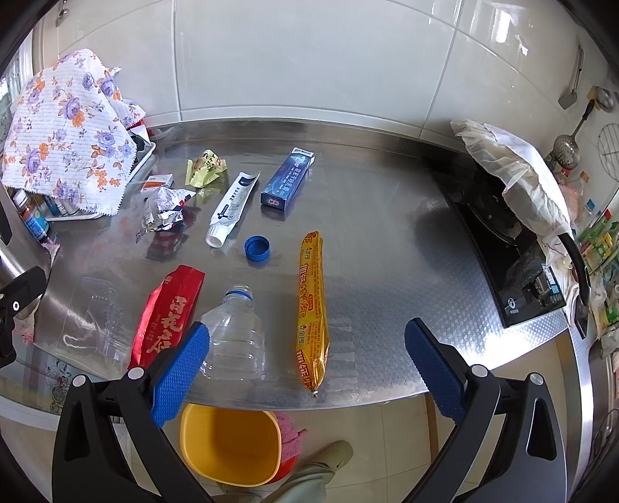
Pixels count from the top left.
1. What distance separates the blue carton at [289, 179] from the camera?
36.0 cm
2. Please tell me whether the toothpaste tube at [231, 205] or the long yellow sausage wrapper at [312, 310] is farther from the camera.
the toothpaste tube
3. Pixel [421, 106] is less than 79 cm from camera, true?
yes
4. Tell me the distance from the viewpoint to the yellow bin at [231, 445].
47.1 cm
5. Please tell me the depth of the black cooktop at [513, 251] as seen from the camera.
37.5 cm
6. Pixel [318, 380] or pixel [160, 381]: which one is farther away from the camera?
pixel [318, 380]
